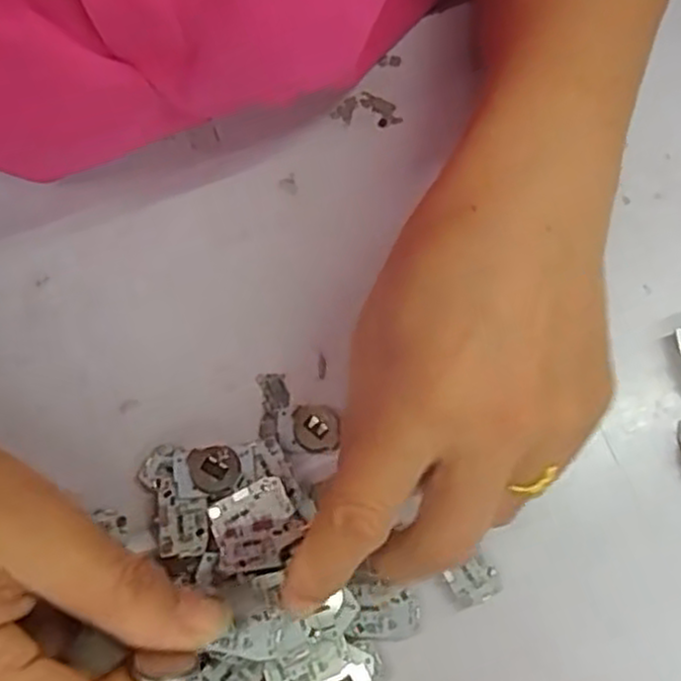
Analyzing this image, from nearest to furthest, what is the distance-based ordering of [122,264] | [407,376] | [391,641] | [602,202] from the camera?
[407,376], [602,202], [391,641], [122,264]

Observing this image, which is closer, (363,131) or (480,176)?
(480,176)

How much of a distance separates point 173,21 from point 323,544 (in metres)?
0.162

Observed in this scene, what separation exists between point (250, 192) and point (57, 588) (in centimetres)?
18.6

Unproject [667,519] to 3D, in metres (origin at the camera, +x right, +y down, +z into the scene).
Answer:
(0.129, 0.070, 0.292)

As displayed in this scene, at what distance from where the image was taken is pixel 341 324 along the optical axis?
12.29 inches

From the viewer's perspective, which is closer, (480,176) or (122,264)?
(480,176)

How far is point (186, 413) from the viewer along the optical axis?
0.997 ft

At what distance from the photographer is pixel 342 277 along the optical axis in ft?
1.044

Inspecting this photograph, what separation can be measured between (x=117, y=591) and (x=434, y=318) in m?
0.117

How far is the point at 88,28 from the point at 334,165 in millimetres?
139

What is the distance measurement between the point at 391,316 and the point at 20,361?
7.03 inches

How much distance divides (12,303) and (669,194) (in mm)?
296

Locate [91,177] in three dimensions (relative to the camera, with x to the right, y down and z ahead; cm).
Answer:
(-11.3, -7.4, 33.4)

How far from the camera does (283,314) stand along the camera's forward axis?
0.316 metres

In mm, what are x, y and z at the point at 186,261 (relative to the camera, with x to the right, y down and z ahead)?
(-68, -35, 325)

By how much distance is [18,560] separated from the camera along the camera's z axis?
0.672 ft

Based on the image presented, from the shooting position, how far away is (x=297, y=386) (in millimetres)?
307

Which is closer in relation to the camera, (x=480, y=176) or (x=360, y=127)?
(x=480, y=176)

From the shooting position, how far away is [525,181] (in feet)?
0.722

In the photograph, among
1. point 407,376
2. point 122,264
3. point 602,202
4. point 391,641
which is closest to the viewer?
point 407,376

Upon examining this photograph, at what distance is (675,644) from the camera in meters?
0.284

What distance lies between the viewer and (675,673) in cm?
28.1
